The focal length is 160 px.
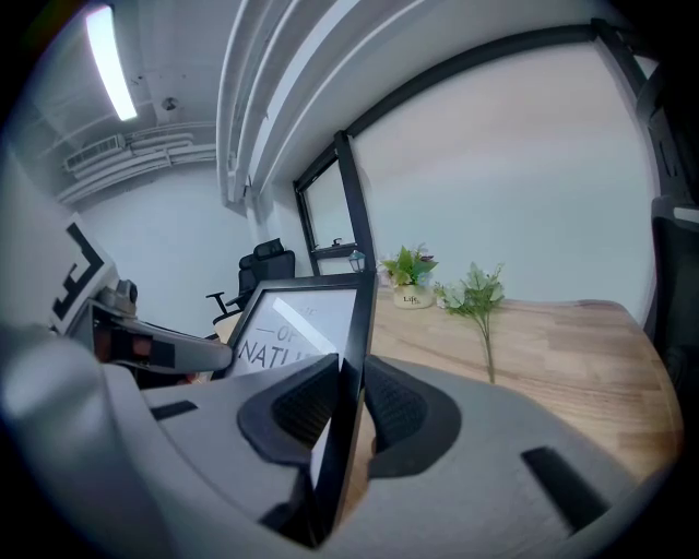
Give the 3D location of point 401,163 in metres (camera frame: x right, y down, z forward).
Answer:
(0.283, -0.644, 0.829)

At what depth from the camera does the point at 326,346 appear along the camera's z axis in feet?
0.40

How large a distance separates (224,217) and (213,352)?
279.3 cm

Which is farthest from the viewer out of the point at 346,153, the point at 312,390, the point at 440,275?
the point at 346,153

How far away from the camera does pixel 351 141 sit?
1.01m

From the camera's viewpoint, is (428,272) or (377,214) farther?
(377,214)

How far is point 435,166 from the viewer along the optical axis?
0.70m

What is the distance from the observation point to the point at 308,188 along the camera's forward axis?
1624 mm

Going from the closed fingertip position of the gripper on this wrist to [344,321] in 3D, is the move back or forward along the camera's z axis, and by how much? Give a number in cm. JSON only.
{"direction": "forward", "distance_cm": 2.3}

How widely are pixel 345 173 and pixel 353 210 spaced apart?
0.28m

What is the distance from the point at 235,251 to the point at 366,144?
7.487ft

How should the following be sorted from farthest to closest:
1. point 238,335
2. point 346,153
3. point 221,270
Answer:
point 221,270, point 346,153, point 238,335

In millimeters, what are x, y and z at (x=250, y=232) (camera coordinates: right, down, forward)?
(-1451, -597, 2082)

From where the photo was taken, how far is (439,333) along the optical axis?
339mm

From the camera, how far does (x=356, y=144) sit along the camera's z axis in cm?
100.6

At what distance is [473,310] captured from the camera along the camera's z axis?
1.161 ft

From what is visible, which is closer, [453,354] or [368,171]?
[453,354]

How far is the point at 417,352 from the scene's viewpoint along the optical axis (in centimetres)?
30.3

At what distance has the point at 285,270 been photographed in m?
1.54

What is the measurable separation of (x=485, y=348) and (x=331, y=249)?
143.8cm

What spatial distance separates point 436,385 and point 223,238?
2.83 m

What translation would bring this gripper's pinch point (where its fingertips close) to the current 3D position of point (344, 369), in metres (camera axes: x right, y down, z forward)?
(0.001, 0.016, 0.002)

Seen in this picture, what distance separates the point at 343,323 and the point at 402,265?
0.35 meters

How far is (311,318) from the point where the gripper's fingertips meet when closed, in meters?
0.04

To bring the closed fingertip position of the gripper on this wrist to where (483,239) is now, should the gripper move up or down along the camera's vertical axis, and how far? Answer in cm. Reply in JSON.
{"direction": "up", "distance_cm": 21.4}

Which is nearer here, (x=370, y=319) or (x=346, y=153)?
(x=370, y=319)

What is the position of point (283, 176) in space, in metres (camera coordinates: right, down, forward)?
(-0.727, -1.027, 1.503)
